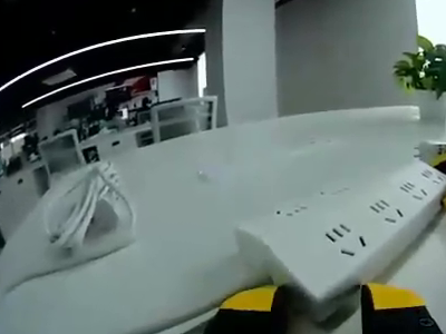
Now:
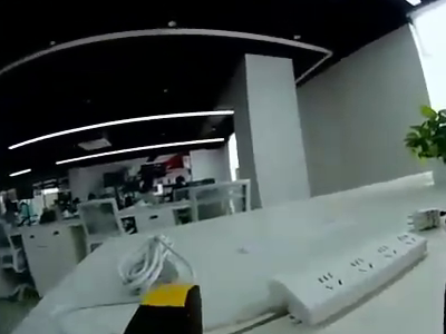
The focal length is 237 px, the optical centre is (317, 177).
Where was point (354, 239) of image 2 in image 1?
[347, 168]
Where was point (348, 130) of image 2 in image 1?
[326, 54]
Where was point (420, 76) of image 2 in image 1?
[413, 11]
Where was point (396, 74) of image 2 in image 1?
[386, 5]
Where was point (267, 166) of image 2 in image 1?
[236, 84]
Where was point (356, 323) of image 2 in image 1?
hidden
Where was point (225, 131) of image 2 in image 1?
[195, 51]
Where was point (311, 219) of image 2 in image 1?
[287, 140]
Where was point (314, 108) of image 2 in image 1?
[293, 29]
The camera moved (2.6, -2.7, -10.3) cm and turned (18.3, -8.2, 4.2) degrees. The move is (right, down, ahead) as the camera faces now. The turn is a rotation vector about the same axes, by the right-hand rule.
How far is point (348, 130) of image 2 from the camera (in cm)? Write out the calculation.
Match in image 1: (326, 54)
Lens distortion: too large to triangulate
Depth ≈ 295.7 cm
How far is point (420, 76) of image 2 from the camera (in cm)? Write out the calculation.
Match in image 1: (413, 11)
Lens distortion: too large to triangulate
Depth ≈ 214.8 cm
